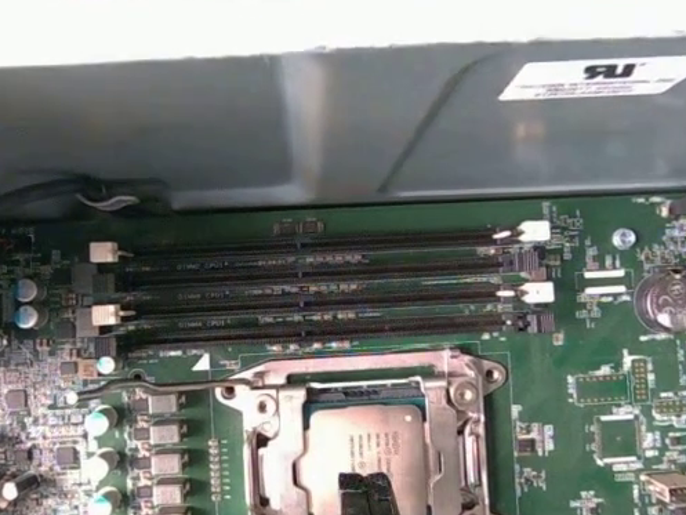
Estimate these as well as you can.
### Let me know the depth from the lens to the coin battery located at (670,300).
Approx. 196 mm.

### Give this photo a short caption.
Green motherboard inside a computer case

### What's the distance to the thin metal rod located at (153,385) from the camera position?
Approx. 186 mm.

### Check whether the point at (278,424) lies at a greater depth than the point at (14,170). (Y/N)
Y.

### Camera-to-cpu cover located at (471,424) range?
Approx. 189 mm.

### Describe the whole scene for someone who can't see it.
A green circuit board sits against a grey metal wall, with a row of long dark slots running across it. Below the slots is a processor held in a silver metal frame, and a black gripper tip reaches in from the bottom edge. Many small electronic parts cover the left side of the board.

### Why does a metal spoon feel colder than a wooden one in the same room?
Metal conducts heat away from your hand faster than wood does.

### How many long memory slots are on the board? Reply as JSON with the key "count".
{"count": 4}

